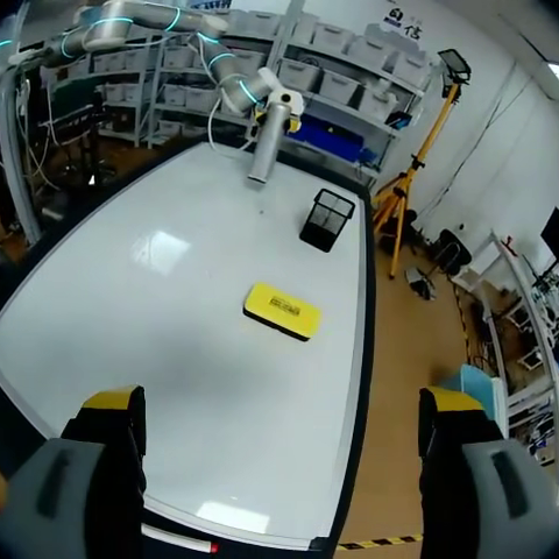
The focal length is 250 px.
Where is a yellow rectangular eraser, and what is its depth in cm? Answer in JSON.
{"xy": [269, 305], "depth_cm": 35.1}
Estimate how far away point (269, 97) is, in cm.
45.6
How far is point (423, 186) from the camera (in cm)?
214.5
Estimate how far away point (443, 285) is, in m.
2.071
